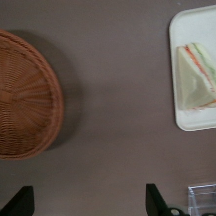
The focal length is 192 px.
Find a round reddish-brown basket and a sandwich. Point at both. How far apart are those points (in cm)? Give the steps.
Round reddish-brown basket: at (3, 93), depth ≈ 45.4 cm
Sandwich: at (201, 78), depth ≈ 41.9 cm
Difference in the image plane ≈ 45.6 cm
Depth difference = 45.4 - 41.9 = 3.5 cm
Distance = √(difference in the image plane² + depth difference²) = √(45.6² + 3.5²) = 45.7 cm
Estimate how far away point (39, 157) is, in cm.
52.2
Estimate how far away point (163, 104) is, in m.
0.462
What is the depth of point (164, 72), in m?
0.437
